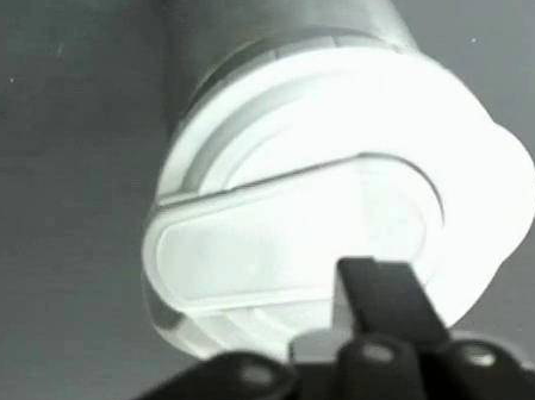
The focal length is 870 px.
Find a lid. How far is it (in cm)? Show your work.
Position in the image: (341, 155)
Endpoints: (147, 227), (527, 152)
Span in the image = √((527 − 147)² + (227 − 152)²) = 387 px
Real span ≈ 8.6 cm
Depth = focal length × real span ÷ span in the image = 870 × 8.6 ÷ 387 = 19.3 cm
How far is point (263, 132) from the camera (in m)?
0.19
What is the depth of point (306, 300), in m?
0.20
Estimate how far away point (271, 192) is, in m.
0.19
